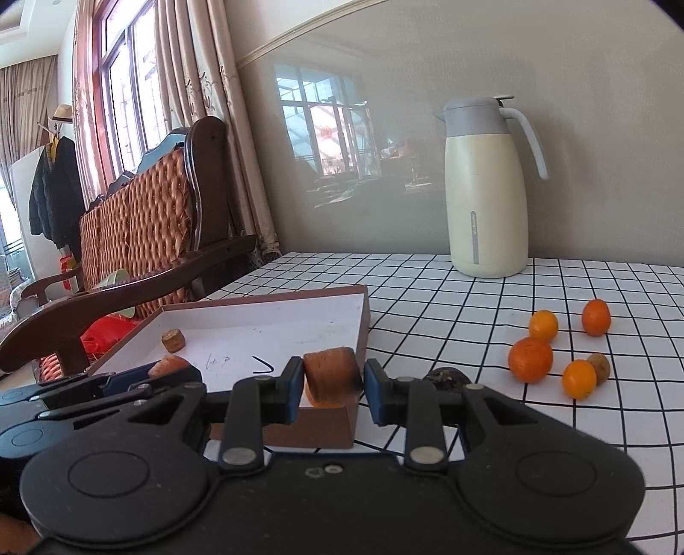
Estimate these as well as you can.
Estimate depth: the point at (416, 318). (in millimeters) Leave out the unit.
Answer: 381
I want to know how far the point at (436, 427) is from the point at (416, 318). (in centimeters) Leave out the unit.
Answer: 32.3
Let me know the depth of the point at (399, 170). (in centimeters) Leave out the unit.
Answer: 58.6
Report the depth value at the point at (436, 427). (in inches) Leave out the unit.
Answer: 2.6
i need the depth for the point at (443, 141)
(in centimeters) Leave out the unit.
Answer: 51.3
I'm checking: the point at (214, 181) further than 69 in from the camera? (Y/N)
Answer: N.
